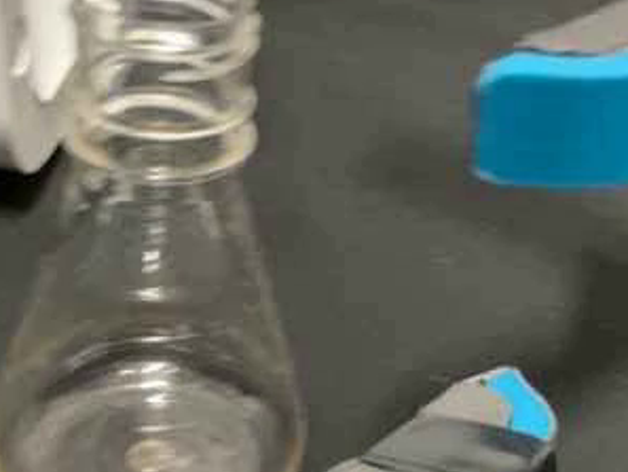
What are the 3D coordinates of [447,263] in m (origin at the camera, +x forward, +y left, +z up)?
(0.360, -0.052, -0.011)

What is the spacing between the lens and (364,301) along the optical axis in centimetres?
33.4

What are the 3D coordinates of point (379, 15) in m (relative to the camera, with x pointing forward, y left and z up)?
(0.560, -0.039, 0.128)

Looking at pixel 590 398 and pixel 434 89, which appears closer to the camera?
pixel 590 398

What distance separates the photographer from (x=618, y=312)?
349mm

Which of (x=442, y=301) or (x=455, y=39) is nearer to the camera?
(x=442, y=301)

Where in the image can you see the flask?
(146, 411)

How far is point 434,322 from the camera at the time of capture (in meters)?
0.329

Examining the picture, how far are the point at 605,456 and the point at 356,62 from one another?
27.8 cm

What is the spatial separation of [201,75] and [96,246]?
46 mm

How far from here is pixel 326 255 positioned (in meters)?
0.355

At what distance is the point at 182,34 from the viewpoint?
18.8 cm

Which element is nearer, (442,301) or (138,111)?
(138,111)

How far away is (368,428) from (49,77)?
184 millimetres

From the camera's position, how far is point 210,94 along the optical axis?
18.9 cm

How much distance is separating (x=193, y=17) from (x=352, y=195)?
0.206 meters

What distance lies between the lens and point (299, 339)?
1.025 feet

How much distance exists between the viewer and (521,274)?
1.186ft
